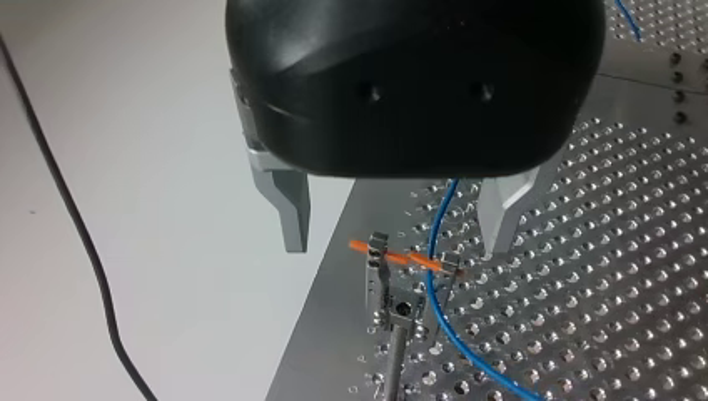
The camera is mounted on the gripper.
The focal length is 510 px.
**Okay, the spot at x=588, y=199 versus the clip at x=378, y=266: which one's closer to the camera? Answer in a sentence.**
The clip at x=378, y=266 sits closer.

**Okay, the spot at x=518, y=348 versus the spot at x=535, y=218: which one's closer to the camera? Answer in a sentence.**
The spot at x=518, y=348 sits closer.

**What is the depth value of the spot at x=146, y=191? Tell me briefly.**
Roughly 41.6 cm.

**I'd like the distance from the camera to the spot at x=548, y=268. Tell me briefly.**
Maybe 36.2 cm.

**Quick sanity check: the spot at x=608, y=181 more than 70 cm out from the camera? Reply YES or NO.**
NO

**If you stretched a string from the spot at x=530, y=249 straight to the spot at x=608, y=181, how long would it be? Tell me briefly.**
~10.3 cm

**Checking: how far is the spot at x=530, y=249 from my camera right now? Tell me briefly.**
Depth: 37.1 cm.

